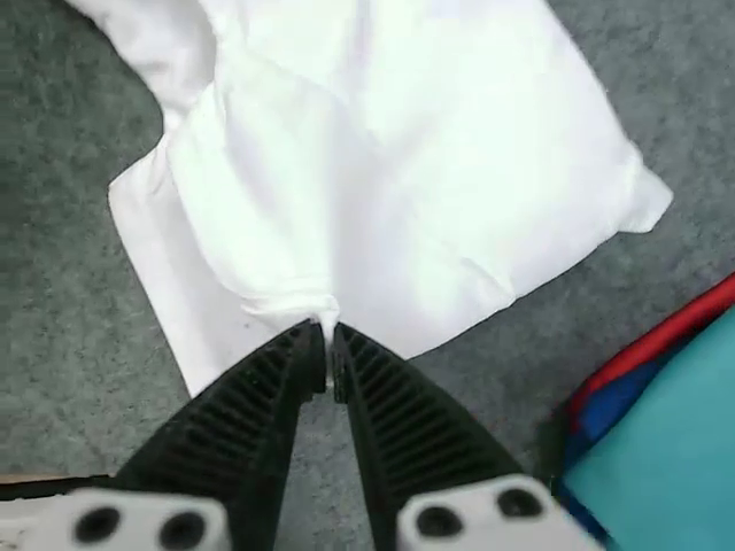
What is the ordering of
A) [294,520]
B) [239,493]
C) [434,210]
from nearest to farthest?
[239,493]
[434,210]
[294,520]

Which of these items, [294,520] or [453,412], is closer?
[453,412]

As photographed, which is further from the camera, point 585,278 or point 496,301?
point 585,278

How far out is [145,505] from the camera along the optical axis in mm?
75

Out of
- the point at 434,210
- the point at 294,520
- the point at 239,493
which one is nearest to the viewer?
the point at 239,493

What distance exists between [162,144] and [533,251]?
0.154m

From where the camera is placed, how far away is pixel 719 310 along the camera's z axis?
264mm

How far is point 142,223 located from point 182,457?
0.153m

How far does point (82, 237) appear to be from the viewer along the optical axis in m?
0.220

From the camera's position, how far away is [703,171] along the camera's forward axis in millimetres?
266

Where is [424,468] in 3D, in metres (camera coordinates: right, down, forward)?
(0.011, 0.034, 0.087)

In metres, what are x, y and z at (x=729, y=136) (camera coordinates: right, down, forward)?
(0.187, -0.067, 0.264)

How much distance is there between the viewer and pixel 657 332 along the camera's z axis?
0.872ft

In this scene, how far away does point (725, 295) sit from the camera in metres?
0.266

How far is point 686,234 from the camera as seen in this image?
0.270m

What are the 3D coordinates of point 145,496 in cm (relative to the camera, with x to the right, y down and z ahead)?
(-3.2, 3.4, 7.8)

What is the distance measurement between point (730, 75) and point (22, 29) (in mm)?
322

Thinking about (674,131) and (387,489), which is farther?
(674,131)

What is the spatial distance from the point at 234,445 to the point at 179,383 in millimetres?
160

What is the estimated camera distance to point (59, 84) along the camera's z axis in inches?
8.24

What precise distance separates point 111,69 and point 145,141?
30 millimetres

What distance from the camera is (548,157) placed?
0.196 meters

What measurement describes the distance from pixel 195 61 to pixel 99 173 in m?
0.063
